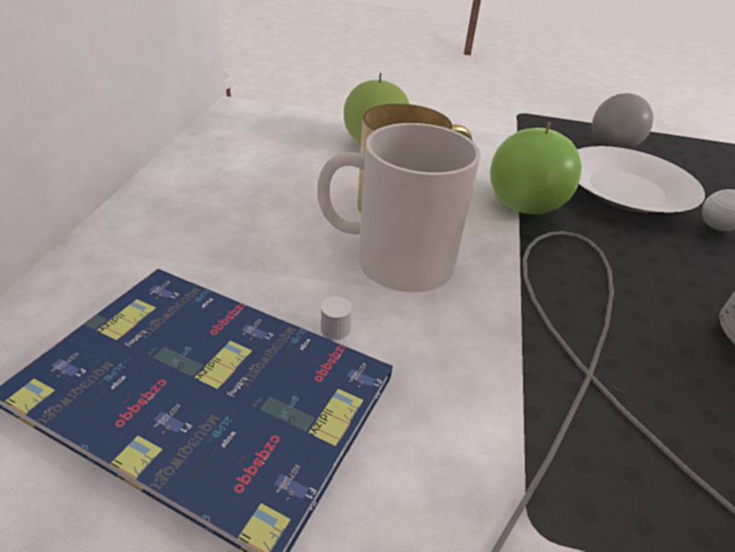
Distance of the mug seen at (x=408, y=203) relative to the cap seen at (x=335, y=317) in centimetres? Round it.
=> 9
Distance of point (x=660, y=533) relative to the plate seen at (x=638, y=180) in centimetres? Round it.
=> 41
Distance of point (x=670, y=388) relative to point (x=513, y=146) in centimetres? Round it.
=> 24
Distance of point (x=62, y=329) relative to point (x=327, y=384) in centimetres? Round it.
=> 19
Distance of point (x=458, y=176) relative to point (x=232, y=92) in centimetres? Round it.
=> 261
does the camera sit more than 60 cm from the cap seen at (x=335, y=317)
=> No.
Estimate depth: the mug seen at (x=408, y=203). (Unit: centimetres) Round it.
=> 35
